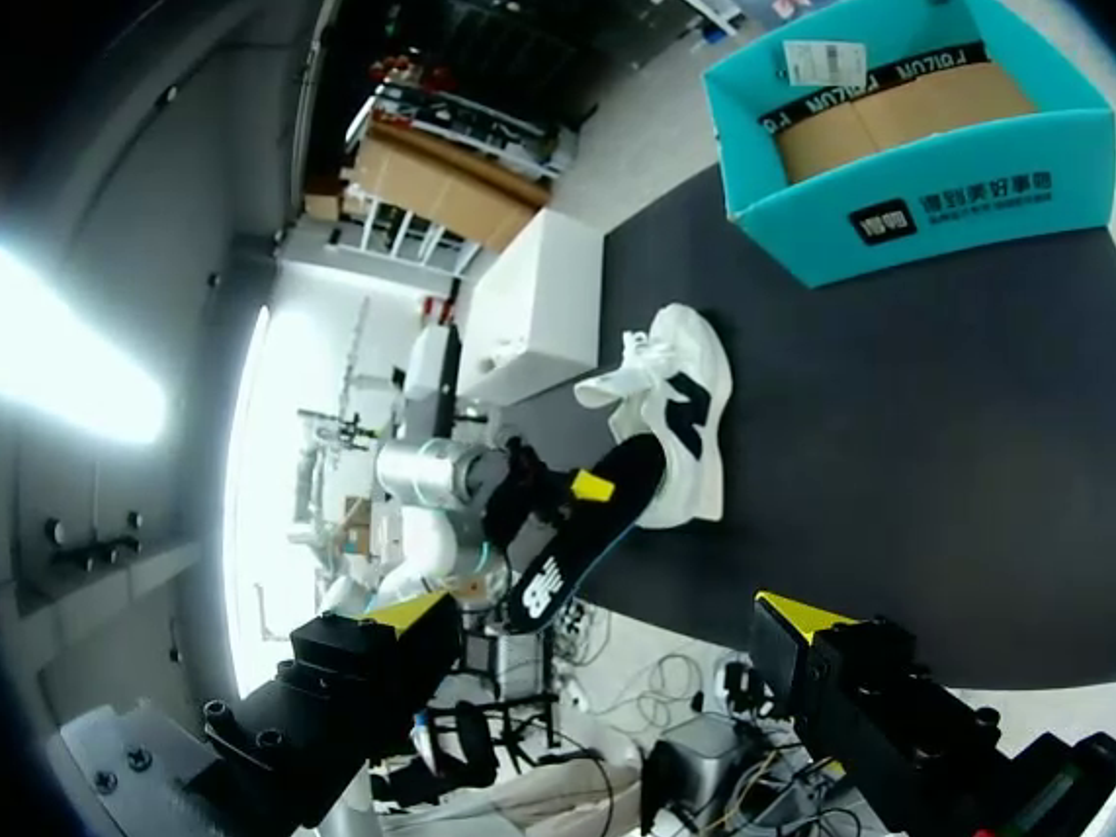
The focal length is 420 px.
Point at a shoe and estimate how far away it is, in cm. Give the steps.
Pixel: (671, 382)
Opposite edges: (630, 332), (720, 517)
Size in pixels = √((720 − 630)² + (517 − 332)²) = 206 px
Real size ≈ 25.5 cm
Distance from the camera = focal length × real size ÷ size in pixels = 420 × 25.5 ÷ 206 = 52.0 cm
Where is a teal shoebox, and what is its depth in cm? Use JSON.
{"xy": [827, 198], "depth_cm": 25.8}
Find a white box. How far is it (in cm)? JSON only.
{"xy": [532, 319], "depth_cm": 64.6}
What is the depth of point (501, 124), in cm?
264.7
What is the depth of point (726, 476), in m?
0.478
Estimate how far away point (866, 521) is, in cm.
33.5
